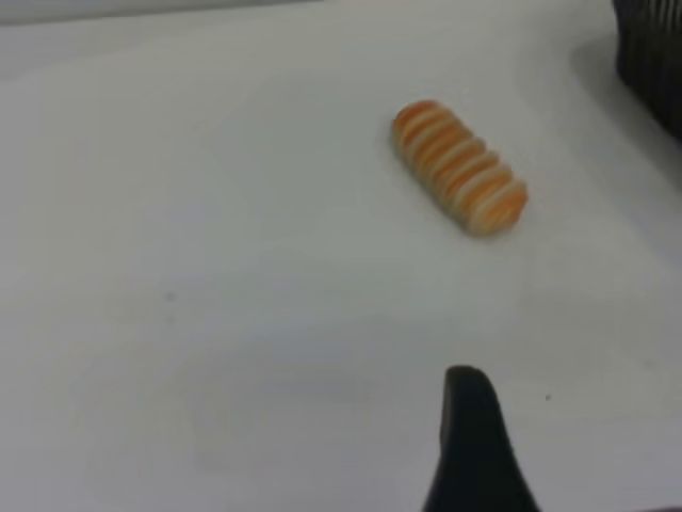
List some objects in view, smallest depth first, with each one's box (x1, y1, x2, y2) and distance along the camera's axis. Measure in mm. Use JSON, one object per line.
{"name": "orange striped bread", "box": [392, 100, 527, 236], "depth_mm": 522}
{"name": "black basket", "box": [614, 0, 682, 141], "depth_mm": 581}

